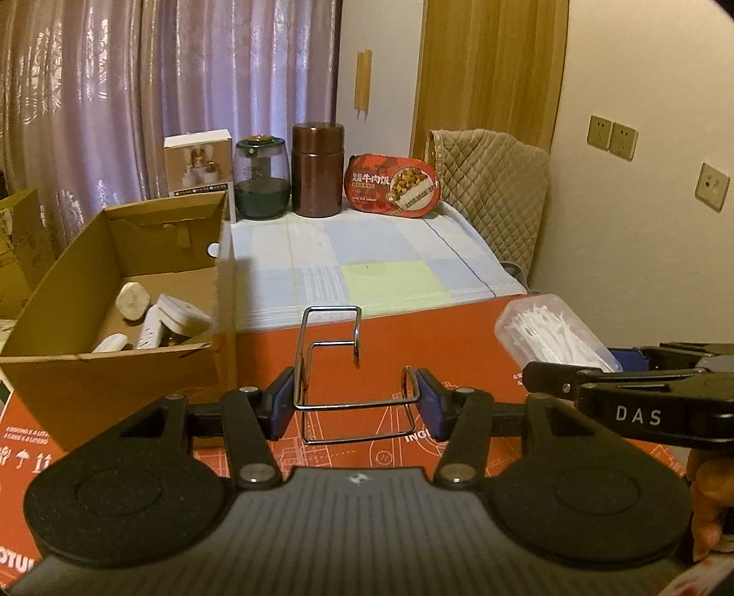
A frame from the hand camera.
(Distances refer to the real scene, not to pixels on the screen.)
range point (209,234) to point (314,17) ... 1.32 metres
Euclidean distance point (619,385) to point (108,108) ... 1.80 metres
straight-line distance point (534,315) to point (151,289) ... 0.51 metres
